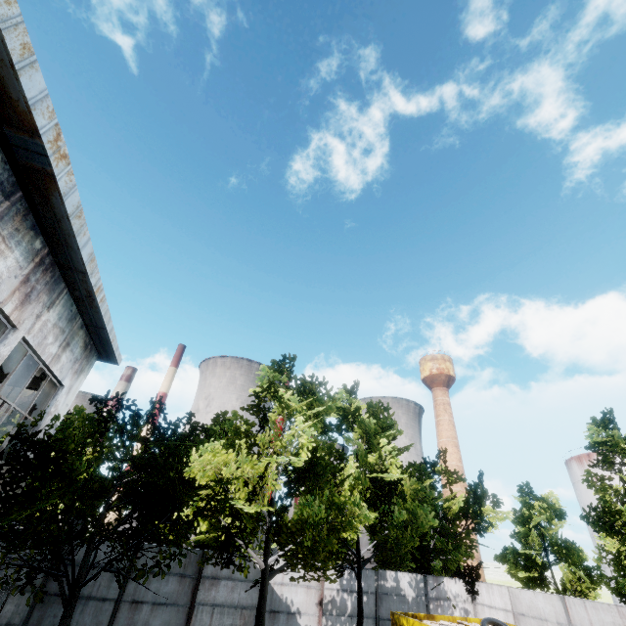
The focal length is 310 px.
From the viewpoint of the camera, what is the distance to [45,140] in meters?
6.16

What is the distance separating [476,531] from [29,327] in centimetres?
2222

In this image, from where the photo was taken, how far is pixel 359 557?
42.0 ft

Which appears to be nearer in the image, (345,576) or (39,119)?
(39,119)

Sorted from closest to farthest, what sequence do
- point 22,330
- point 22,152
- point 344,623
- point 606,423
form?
point 22,152
point 22,330
point 344,623
point 606,423

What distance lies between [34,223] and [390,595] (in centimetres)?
2120

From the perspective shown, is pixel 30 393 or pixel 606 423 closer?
pixel 606 423

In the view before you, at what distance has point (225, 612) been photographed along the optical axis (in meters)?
13.5

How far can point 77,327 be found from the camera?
35.7 feet

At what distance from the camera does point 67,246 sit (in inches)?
329

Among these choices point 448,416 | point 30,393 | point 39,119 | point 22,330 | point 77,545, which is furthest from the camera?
point 30,393

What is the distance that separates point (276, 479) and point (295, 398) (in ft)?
9.18

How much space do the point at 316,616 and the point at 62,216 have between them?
1875 centimetres

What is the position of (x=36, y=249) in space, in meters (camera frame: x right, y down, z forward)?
(-6.93, -1.58, 7.85)

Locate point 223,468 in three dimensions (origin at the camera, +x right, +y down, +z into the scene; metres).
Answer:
(-2.60, 4.50, 9.09)

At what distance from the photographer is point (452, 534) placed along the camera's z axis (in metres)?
16.9

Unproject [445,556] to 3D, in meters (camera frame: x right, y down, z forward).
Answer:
(7.00, 12.84, 16.53)

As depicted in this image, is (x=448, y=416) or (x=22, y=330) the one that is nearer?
(x=22, y=330)

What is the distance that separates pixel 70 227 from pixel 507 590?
23484mm

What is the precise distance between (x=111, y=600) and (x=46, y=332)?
11.5m

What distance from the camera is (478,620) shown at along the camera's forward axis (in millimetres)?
12914

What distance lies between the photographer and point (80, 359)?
38.6ft

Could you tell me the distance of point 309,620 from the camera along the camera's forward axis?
46.8ft
